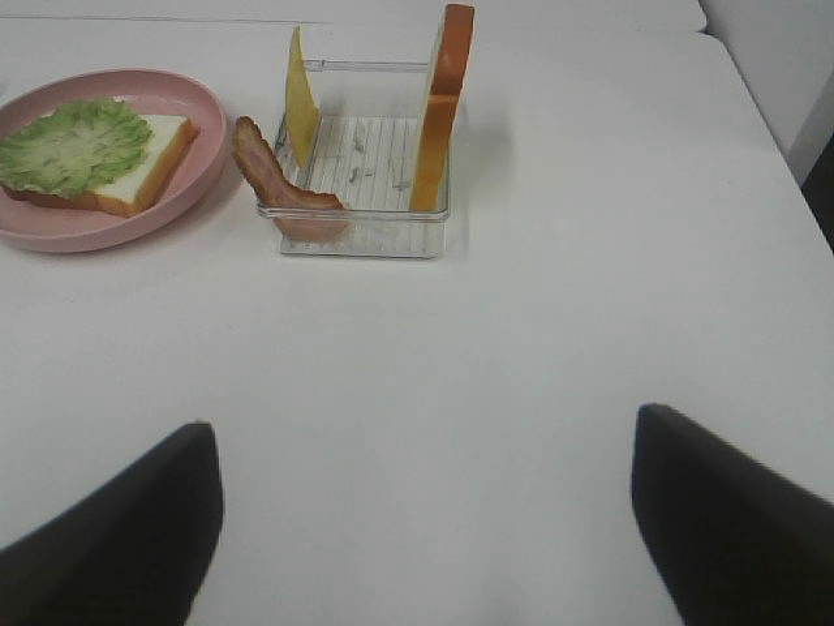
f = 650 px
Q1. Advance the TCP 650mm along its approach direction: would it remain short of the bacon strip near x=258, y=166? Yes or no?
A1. No.

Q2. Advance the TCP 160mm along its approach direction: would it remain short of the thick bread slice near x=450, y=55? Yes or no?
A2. Yes.

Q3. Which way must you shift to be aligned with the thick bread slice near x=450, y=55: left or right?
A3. Going by the photo, right.

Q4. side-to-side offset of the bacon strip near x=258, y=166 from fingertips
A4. 10cm left to line up with the bacon strip near x=258, y=166.

